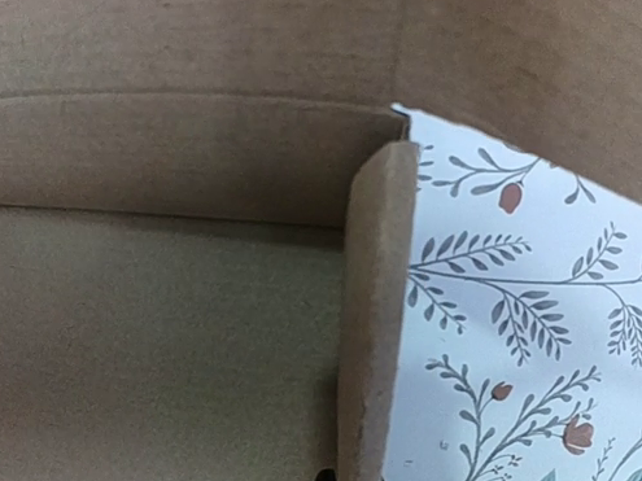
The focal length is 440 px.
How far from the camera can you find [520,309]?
12.3 centimetres

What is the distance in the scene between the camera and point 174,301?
0.395ft

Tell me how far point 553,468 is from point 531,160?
0.101m

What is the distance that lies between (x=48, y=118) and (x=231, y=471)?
0.349 ft

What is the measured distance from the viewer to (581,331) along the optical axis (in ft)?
0.398

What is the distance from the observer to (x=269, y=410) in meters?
0.112

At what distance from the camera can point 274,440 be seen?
110 mm

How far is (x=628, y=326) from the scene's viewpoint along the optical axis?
12.1 centimetres

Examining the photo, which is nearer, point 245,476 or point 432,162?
point 245,476

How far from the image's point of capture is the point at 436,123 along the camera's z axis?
138mm

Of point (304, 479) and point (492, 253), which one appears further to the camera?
point (492, 253)

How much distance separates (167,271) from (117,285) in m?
0.017

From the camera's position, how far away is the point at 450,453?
113 mm

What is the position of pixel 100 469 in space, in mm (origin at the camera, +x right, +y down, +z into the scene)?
(-65, 66, 106)

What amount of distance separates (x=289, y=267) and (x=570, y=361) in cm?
9.1

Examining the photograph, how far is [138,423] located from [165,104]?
86 millimetres

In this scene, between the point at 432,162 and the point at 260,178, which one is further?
the point at 432,162

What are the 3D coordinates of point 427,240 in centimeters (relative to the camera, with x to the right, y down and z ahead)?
(3.2, 0.0, 12.9)

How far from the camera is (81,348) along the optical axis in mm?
116

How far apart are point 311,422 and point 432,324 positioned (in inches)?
1.72

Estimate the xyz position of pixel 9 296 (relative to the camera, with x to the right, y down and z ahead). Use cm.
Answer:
(-10.1, 1.7, 11.9)
